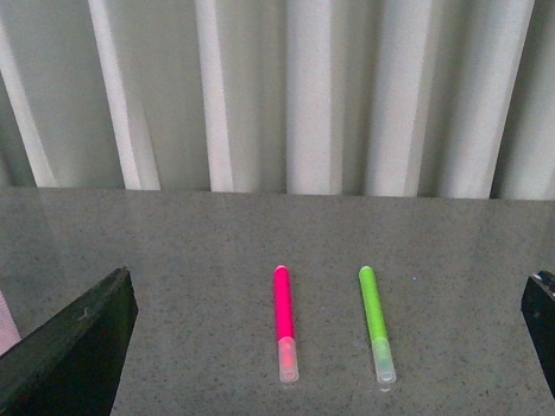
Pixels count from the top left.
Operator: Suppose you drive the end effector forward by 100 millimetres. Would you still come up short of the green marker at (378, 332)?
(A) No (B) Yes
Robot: (B)
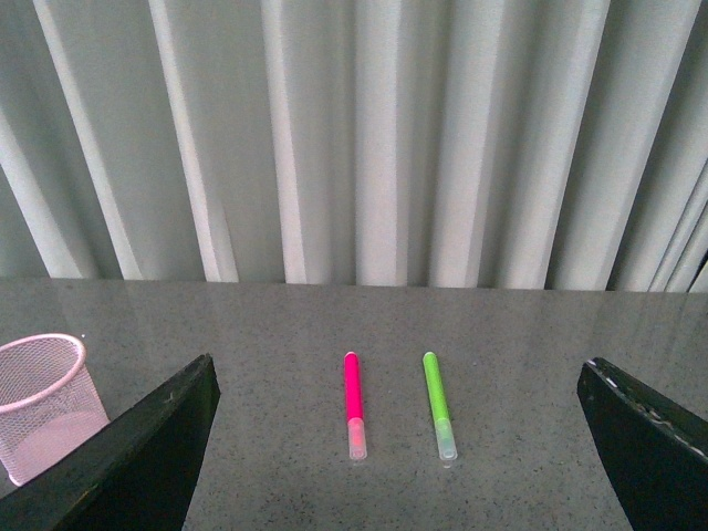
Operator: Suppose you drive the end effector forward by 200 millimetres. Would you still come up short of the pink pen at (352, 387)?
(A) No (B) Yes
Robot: (B)
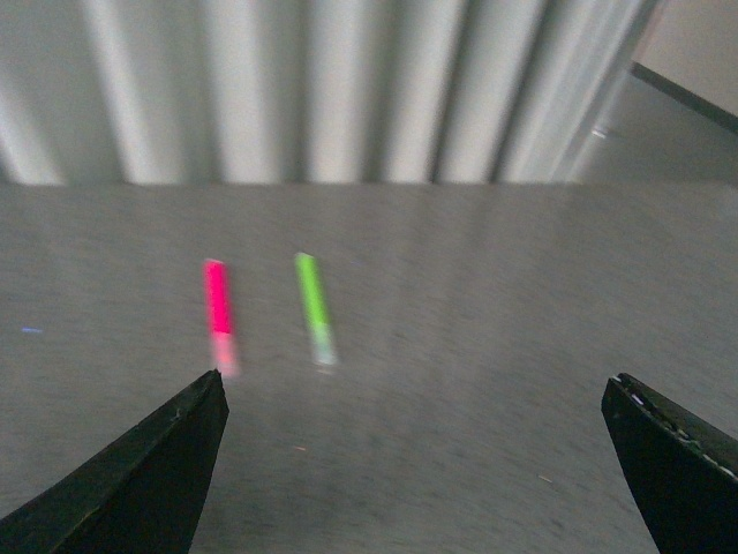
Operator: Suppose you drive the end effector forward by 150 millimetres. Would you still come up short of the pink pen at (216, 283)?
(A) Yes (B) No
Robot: (A)
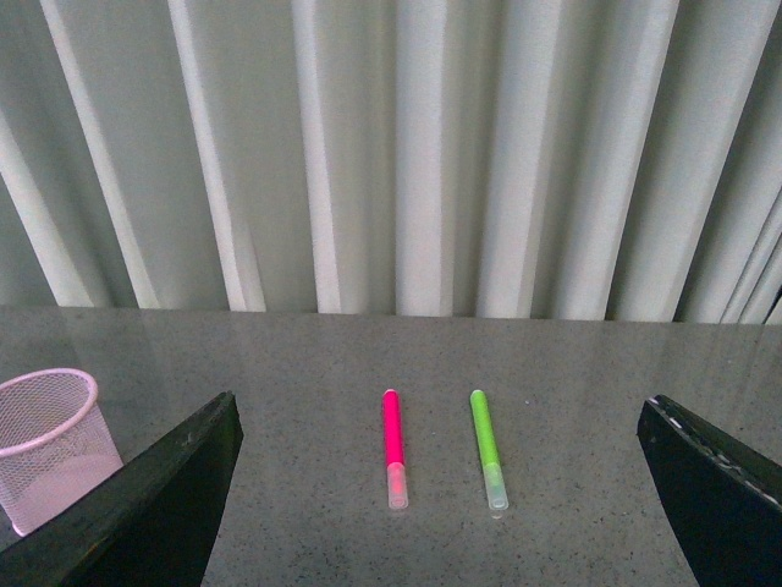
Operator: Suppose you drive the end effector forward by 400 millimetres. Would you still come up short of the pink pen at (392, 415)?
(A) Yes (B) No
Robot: (B)
